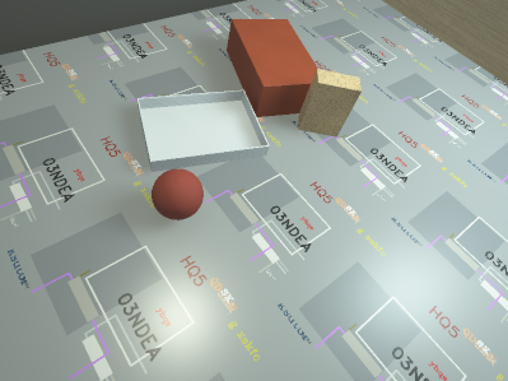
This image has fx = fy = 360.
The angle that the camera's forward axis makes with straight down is 37°.
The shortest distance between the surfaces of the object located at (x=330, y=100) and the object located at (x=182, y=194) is 19 centimeters.
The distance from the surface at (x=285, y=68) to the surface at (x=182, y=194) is 26 centimeters.
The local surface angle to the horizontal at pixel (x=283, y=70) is 0°.
